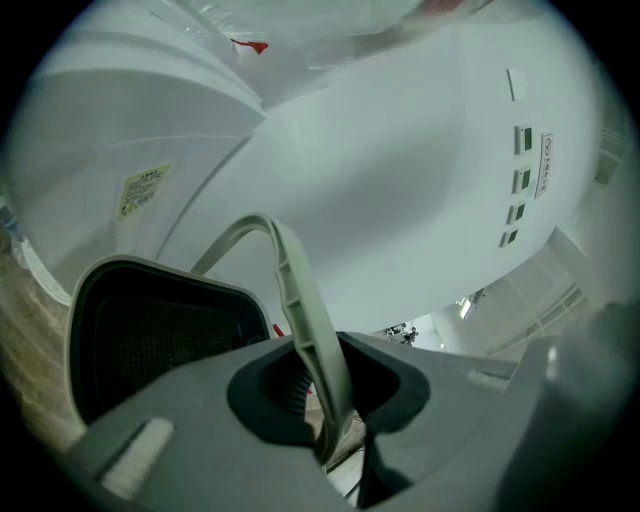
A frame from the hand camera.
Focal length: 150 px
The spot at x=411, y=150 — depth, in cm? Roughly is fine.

22 cm.

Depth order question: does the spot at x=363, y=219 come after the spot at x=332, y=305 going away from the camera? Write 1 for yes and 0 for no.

0

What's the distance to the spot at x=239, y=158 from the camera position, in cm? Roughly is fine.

22 cm.

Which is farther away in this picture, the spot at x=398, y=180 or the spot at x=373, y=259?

The spot at x=373, y=259.

